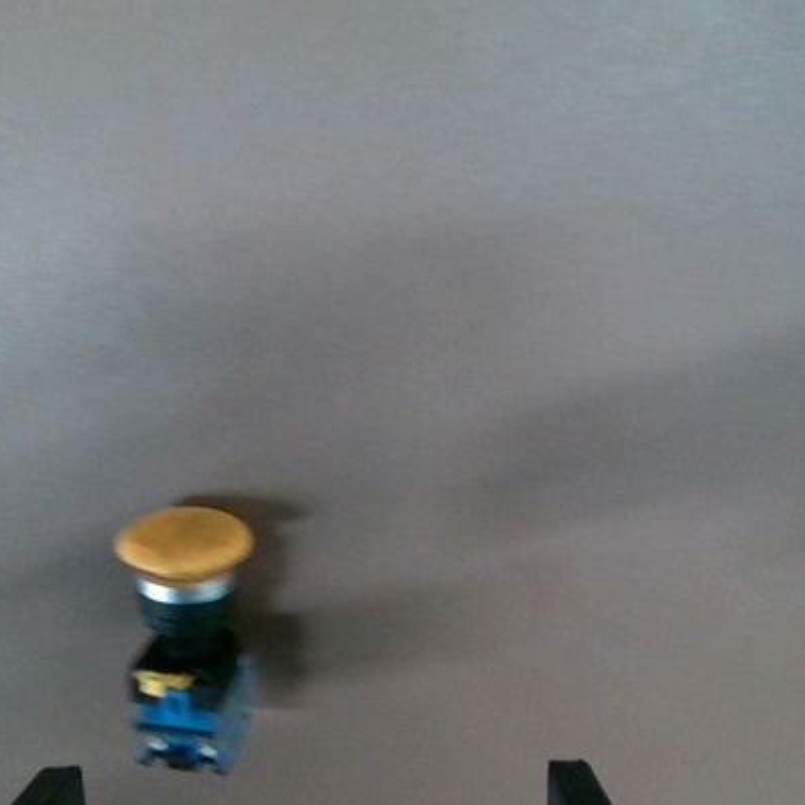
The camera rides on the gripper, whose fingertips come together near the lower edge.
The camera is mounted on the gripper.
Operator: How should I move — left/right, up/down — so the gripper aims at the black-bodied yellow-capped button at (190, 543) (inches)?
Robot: Just 1.6 inches to the left and 1.4 inches up.
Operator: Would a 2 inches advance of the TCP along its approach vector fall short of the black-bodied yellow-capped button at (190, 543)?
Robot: Yes.
